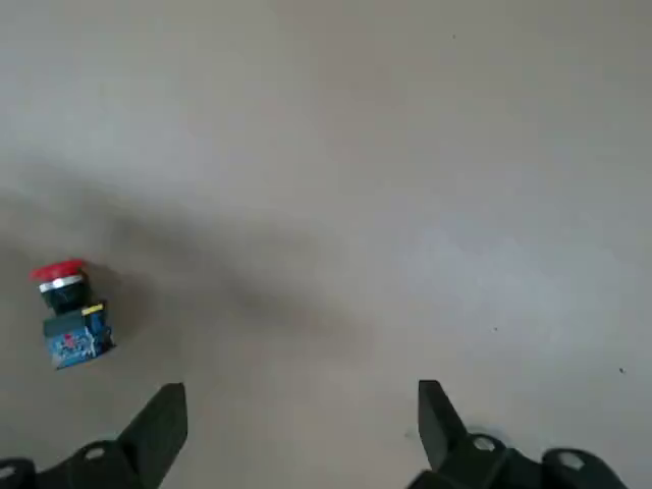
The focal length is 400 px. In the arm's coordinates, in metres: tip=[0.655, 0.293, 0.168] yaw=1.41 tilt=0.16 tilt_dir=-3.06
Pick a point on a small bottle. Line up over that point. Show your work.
Small bottle: at (66, 313)
Where the gripper would land: (325, 322)
Error right in the image ≈ -0.195 m
Error up in the image ≈ 0.011 m
Image right, in the arm's axes = (cos(yaw), sin(yaw)) = (cos(1.41), sin(1.41)) = (0.160, 0.987)
Image up, in the arm's axes = (-sin(yaw), cos(yaw)) = (-0.987, 0.160)
Move = error right × image right + error up × image up = -0.195 × (0.160, 0.987) + 0.011 × (-0.987, 0.160) = (-0.042, -0.191) m
Goal = tip + move = (0.655, 0.293) + (-0.042, -0.191) = (0.613, 0.102) m
Length of the move = √((-0.042)² + (-0.191)²) = 0.196 m
Already lined up (within 0.02 m)? 0.196 ≥ 0.02, so no
